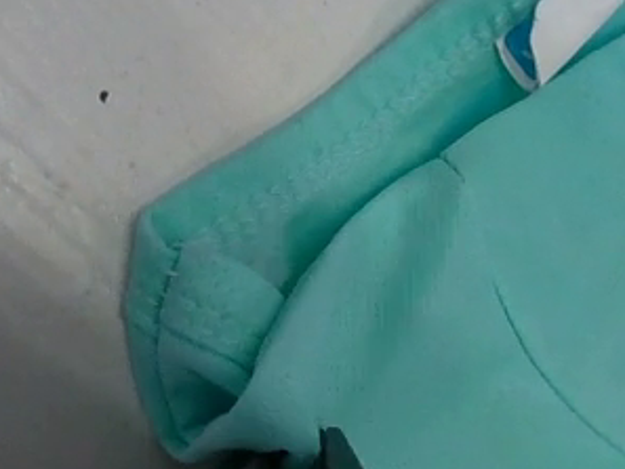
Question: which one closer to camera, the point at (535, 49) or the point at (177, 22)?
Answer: The point at (177, 22)

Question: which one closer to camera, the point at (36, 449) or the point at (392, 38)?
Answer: The point at (36, 449)

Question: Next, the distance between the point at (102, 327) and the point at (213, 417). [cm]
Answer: 2.5 cm

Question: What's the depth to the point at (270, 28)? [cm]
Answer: 14.4 cm

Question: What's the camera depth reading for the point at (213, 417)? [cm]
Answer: 14.0 cm

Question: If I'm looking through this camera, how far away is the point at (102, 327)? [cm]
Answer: 13.1 cm

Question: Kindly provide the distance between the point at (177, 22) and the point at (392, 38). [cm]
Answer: 4.2 cm

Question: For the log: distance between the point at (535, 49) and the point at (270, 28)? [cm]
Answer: 5.8 cm

